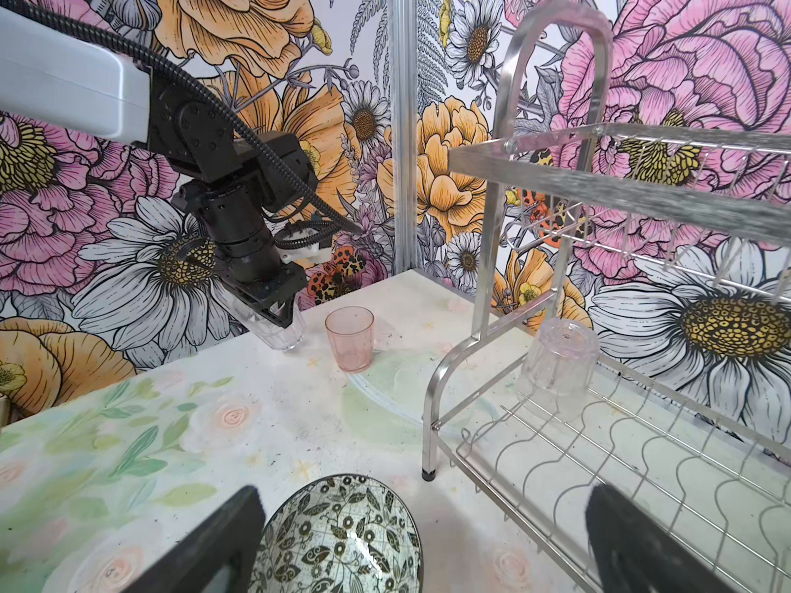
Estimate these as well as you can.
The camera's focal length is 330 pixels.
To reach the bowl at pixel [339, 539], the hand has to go left.
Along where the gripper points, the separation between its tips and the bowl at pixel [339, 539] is 10.8 centimeters.
